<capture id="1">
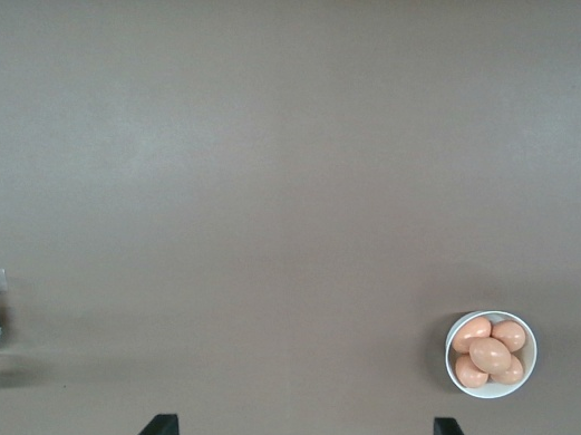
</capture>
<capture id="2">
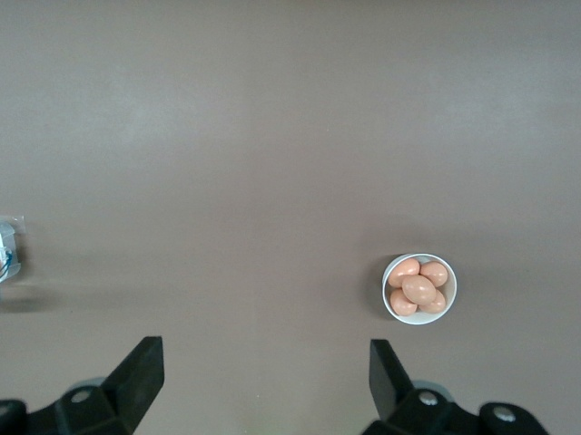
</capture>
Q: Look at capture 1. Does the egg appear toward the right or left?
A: right
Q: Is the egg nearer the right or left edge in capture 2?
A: right
